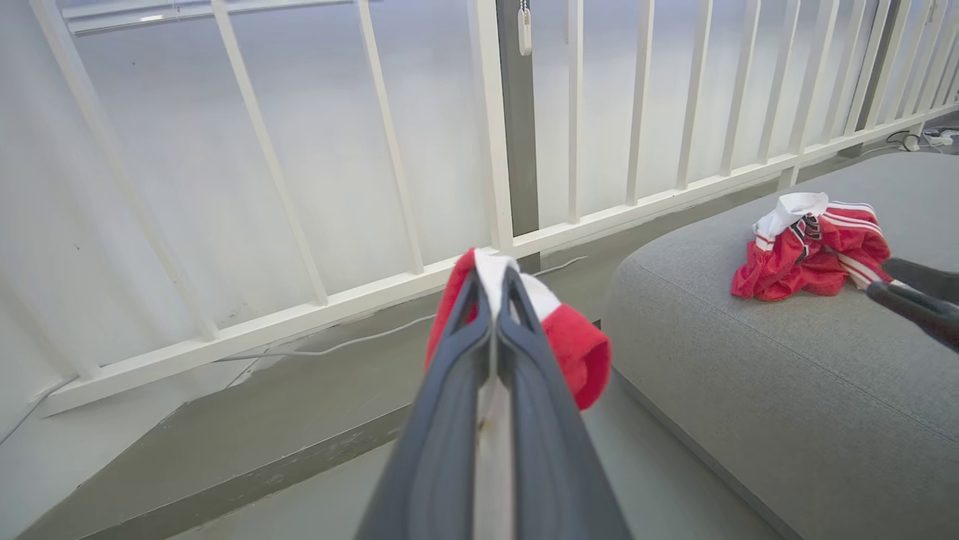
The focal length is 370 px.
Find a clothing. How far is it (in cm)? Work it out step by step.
Pixel: (817, 244)
Edges: (803, 193), (812, 291)
Apparent span = √((812 - 803)² + (291 - 193)²) = 98 px
True span ≈ 12.5 cm
Depth = focal length · true span / apparent span = 370 · 12.5 / 98 = 47.2 cm
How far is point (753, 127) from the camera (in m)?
1.161
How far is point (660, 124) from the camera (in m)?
1.013
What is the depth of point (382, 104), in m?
0.599
